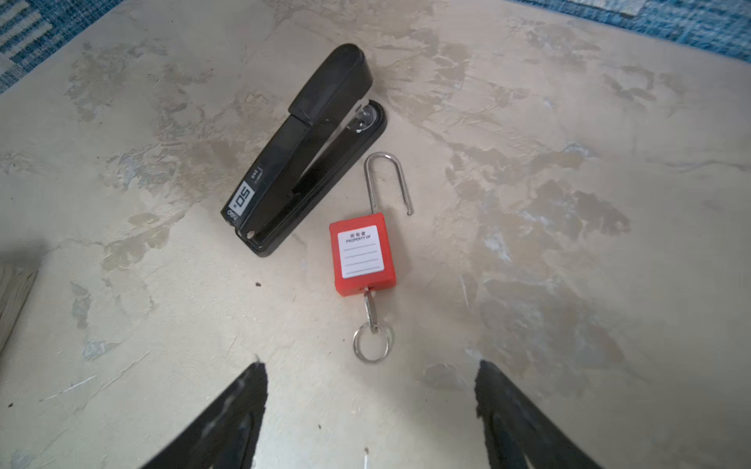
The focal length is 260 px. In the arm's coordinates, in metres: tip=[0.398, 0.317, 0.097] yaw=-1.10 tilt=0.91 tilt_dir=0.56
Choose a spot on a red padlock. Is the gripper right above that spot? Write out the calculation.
Red padlock: pixel (361, 249)
Where the gripper would land: (382, 374)
Offset right in the image ≈ -0.012 m
Offset up in the image ≈ 0.070 m
Image right, in the arm's axes = (cos(yaw), sin(yaw)) = (cos(-1.10), sin(-1.10)) = (0.454, -0.891)
Image up, in the arm's axes = (-sin(yaw), cos(yaw)) = (0.891, 0.454)
Move = offset right · image right + offset up · image up = -0.012 · (0.454, -0.891) + 0.070 · (0.891, 0.454) = (0.057, 0.042) m
New position = tip + move = (0.398, 0.317) + (0.057, 0.042) = (0.455, 0.359) m
Length of the move = √(0.057² + 0.042²) = 0.071 m
Lined up (within 0.02 m)? 0.071 ≥ 0.02, so no
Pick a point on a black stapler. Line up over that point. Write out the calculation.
Black stapler: pixel (277, 192)
Where the gripper would land: (382, 374)
Offset right in the image ≈ -0.068 m
Offset up in the image ≈ 0.106 m
Image right, in the arm's axes = (cos(yaw), sin(yaw)) = (cos(-1.10), sin(-1.10)) = (0.454, -0.891)
Image up, in the arm's axes = (-sin(yaw), cos(yaw)) = (0.891, 0.454)
Move = offset right · image right + offset up · image up = -0.068 · (0.454, -0.891) + 0.106 · (0.891, 0.454) = (0.064, 0.109) m
New position = tip + move = (0.398, 0.317) + (0.064, 0.109) = (0.462, 0.426) m
Length of the move = √(0.064² + 0.109²) = 0.126 m
Already lined up (within 0.02 m)? 0.126 ≥ 0.02, so no
